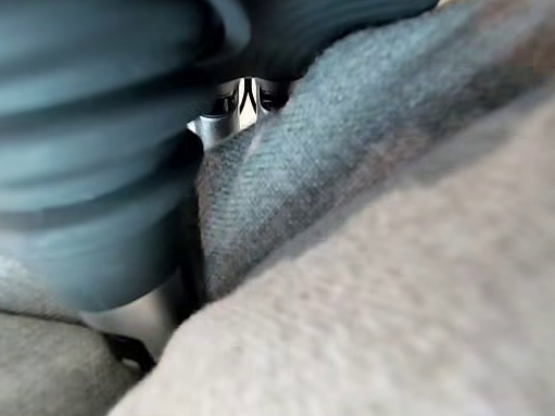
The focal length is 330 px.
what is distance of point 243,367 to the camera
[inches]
1.7in
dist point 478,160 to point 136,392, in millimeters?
67mm
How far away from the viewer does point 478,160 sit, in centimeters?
4.4cm
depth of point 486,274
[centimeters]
3.7cm
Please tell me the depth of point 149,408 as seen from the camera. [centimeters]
4.8cm
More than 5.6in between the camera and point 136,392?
no
